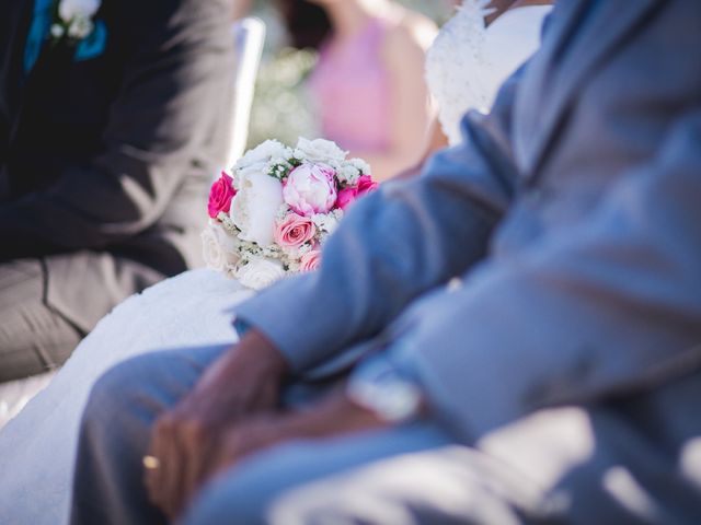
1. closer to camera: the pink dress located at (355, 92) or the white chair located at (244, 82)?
the white chair
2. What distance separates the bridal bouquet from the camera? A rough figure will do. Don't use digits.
six feet
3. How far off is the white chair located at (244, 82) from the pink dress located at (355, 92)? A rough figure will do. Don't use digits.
four feet
